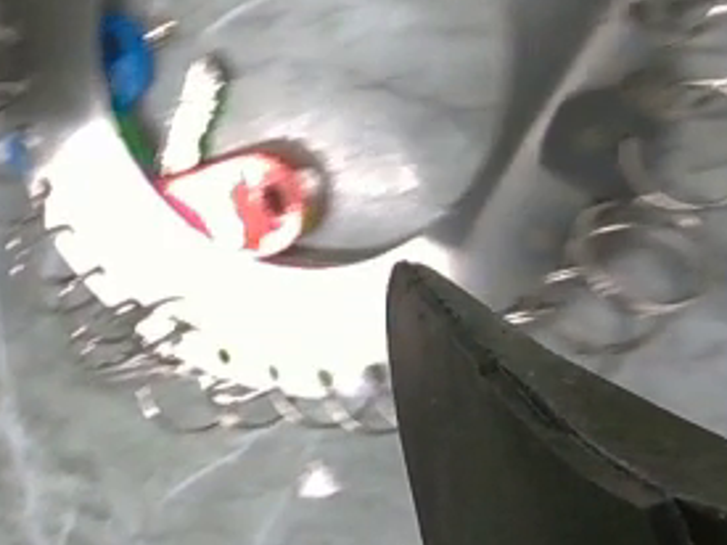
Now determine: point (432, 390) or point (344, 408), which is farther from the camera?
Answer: Point (344, 408).
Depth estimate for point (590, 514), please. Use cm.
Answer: Approx. 7.9 centimeters.
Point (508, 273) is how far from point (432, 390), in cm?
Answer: Approx. 8.3 centimeters.
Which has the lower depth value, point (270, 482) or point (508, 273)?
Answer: Point (508, 273).
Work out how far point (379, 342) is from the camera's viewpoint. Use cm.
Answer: Approx. 22.0 centimeters.
